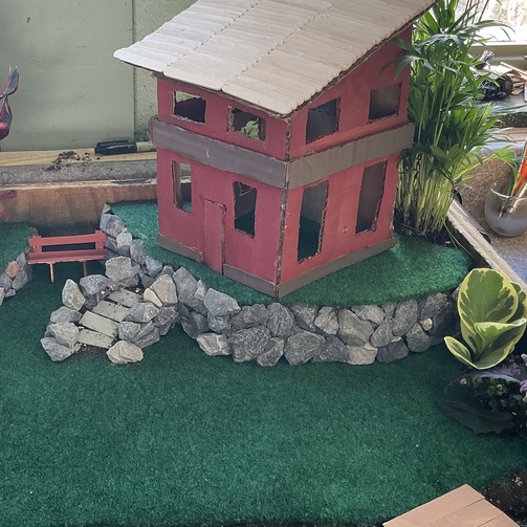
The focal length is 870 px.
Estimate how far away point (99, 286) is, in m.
1.312
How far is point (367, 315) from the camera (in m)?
1.162
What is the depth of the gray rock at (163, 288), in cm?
110.9
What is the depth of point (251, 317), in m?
1.054
